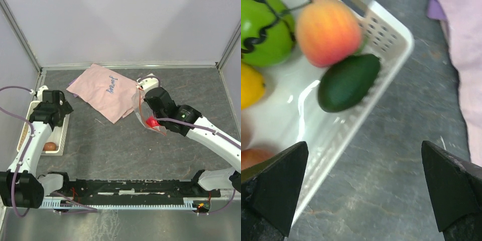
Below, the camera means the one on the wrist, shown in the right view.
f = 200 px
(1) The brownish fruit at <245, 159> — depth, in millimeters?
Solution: 244 millimeters from the camera.
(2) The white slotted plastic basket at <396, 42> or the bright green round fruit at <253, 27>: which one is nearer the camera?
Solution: I'd say the bright green round fruit.
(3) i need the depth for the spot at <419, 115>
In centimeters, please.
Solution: Roughly 31.2 centimeters.
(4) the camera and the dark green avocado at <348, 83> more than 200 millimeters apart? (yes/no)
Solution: Yes.
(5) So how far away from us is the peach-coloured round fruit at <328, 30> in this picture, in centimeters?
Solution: Close to 20.4 centimeters.
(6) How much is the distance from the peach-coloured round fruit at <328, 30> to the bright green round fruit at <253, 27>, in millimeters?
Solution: approx 75 millimeters
